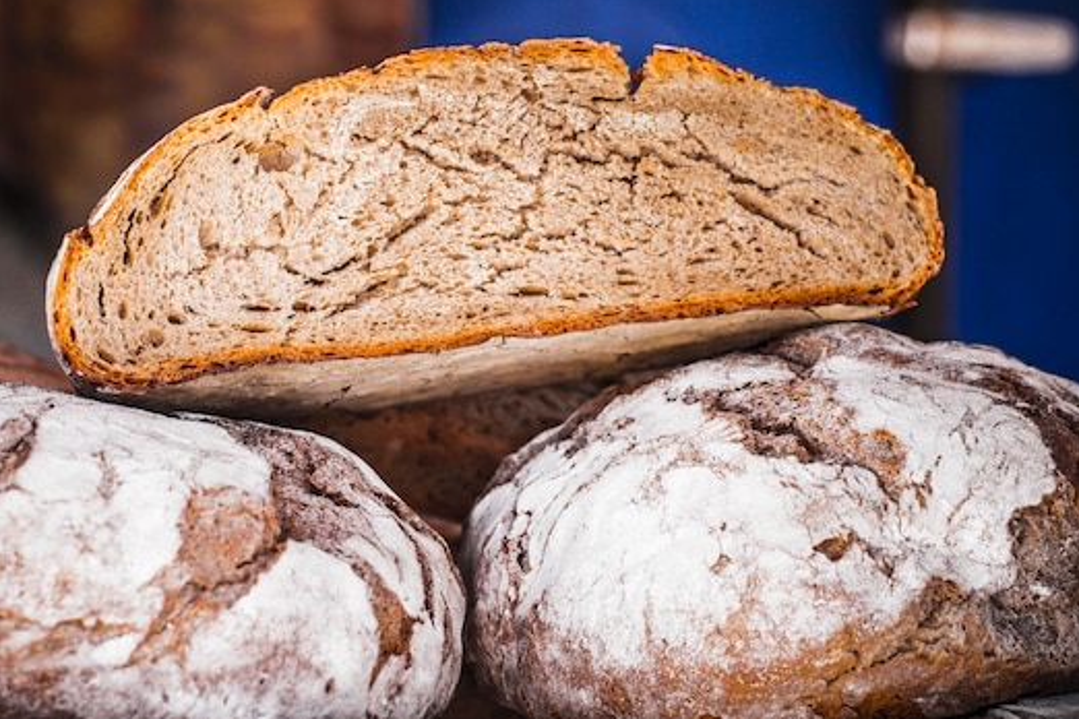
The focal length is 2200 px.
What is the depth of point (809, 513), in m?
0.661
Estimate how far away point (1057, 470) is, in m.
0.679
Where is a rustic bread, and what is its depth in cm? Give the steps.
Pixel: (482, 232)
Endpoints: (48, 282), (916, 182)
Apparent span = sqrt((916 - 48)^2 + (282 - 182)^2) = 874 px
Real span ≈ 28.6 cm
Distance from the camera = focal length * real span / apparent span = 2200 * 28.6 / 874 = 72.0 cm
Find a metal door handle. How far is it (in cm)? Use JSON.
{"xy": [982, 42], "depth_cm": 125.8}
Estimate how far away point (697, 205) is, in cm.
73.1
